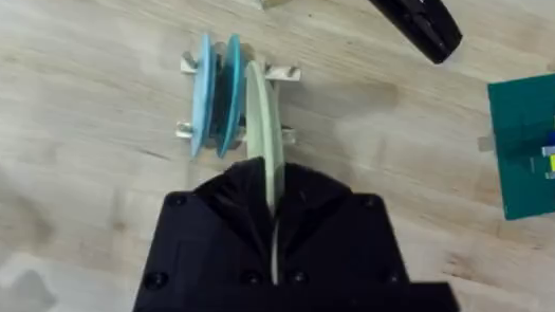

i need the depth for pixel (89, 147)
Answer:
Pixel (89, 147) sits 407 millimeters from the camera.
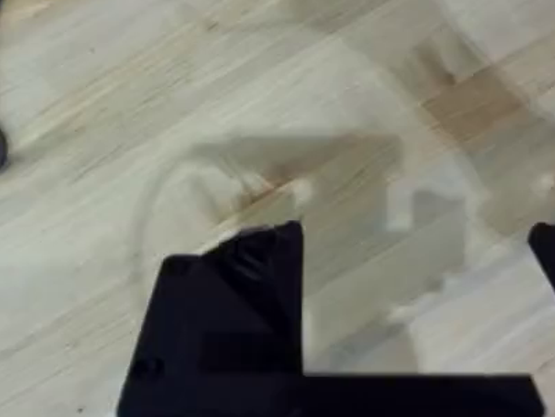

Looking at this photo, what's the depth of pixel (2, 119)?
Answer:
The picture puts pixel (2, 119) at a depth of 430 millimeters.
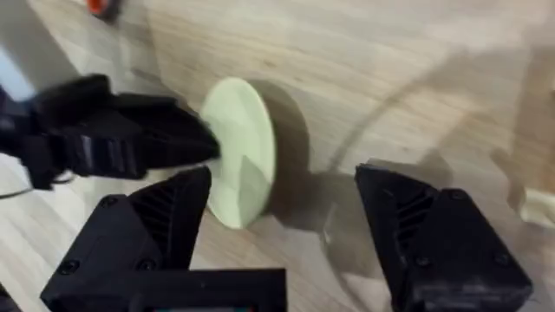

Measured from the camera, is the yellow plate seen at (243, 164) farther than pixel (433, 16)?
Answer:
Yes
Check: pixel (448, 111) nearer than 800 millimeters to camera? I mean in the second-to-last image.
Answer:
Yes
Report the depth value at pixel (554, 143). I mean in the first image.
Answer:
Relative to the camera, pixel (554, 143) sits at a depth of 455 millimeters.
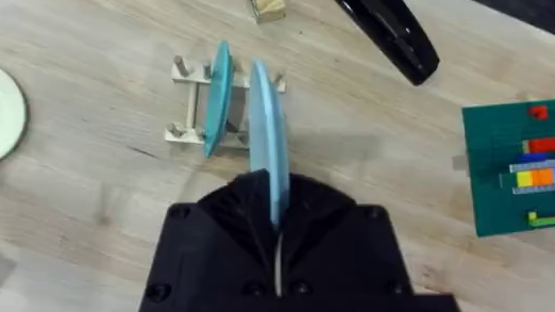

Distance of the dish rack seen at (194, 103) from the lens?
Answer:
Seen from the camera, the dish rack seen at (194, 103) lies at a depth of 432 millimeters.
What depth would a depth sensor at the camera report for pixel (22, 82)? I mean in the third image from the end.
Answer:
The scene depth at pixel (22, 82) is 429 millimeters.
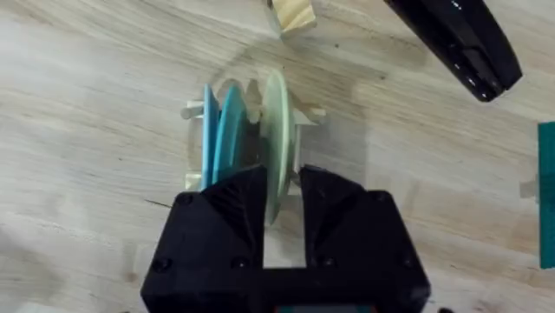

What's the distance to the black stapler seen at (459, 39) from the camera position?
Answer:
The distance between the lens and the black stapler seen at (459, 39) is 271 millimeters.
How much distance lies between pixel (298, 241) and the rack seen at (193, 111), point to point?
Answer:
Taking depth into account, pixel (298, 241) and the rack seen at (193, 111) are 167 millimeters apart.
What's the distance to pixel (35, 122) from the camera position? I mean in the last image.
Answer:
Looking through the camera, pixel (35, 122) is about 295 millimeters away.
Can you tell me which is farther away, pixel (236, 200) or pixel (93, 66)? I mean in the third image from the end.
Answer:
Of pixel (236, 200) and pixel (93, 66), the one with the larger depth is pixel (93, 66).
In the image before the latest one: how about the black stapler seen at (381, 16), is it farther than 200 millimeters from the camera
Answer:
Yes
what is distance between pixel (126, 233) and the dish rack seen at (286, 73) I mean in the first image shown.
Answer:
distance from pixel (126, 233) to the dish rack seen at (286, 73) is roughly 244 millimeters
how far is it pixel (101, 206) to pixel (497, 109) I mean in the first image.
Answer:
The segment joining pixel (101, 206) and pixel (497, 109) has a length of 459 millimeters.
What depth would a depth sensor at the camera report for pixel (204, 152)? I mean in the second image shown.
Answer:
Along the camera's viewing axis, pixel (204, 152) is 426 millimeters out.
